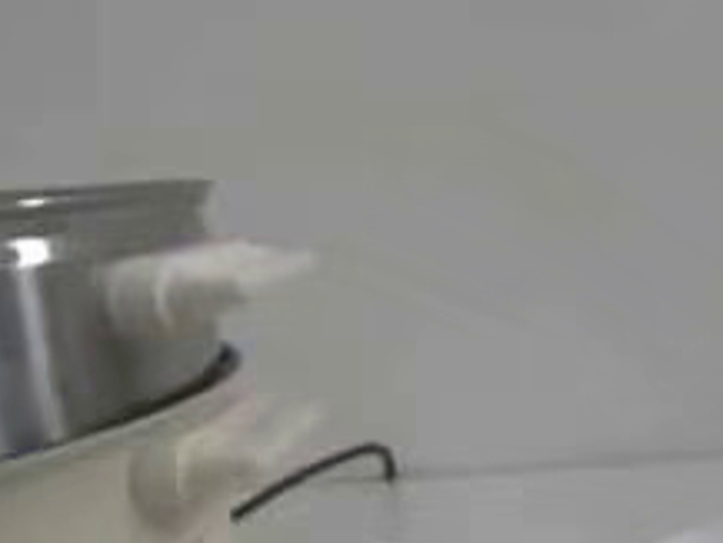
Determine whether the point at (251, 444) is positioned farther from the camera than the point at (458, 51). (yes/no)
no
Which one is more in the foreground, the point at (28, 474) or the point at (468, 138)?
the point at (28, 474)
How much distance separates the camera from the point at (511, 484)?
roughly 72.3 cm
